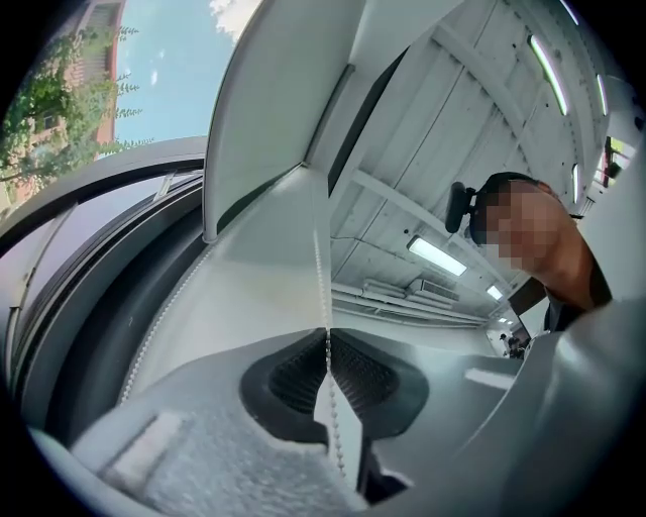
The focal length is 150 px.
Q: If I'm looking through this camera, how far away is the point at <253, 315>? Give it in meters.
A: 0.185
Q: How much distance separates the camera from the point at <227, 344>? Give it in meters.
A: 0.146
Q: checking depth order, the point at <184, 304> or the point at <372, 242> nearer the camera?
A: point at <184, 304>
Q: Find the real distance, not the image one, between the point at <253, 315> and the point at <259, 246>. Give it in meters.
A: 0.137
